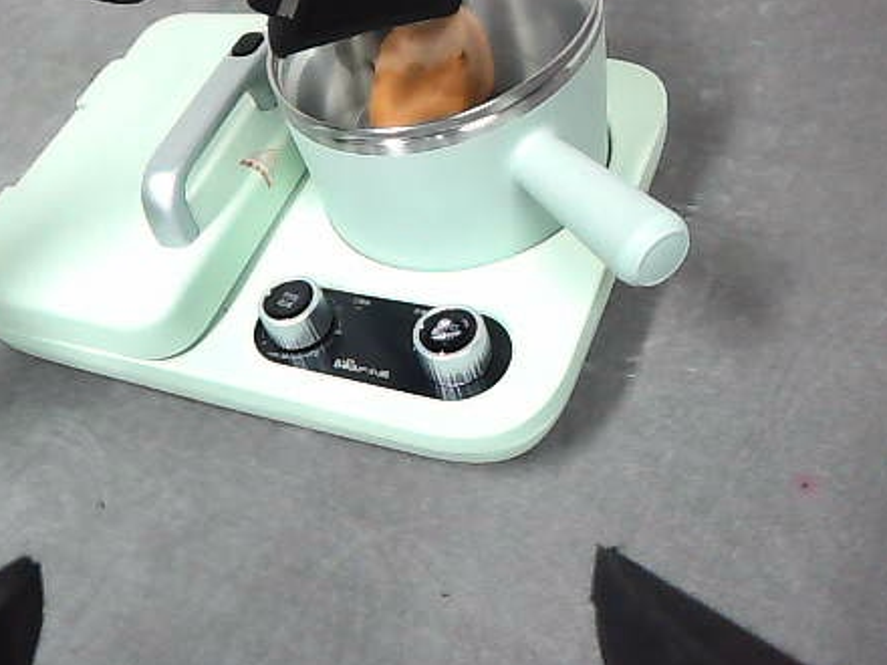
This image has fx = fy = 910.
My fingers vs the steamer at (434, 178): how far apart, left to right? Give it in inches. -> 2.0 inches right.
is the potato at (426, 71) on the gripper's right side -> Yes.
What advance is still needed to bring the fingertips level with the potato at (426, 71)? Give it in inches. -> 13.4 inches.
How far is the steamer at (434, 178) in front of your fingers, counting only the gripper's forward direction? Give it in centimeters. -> 30.2 centimeters.
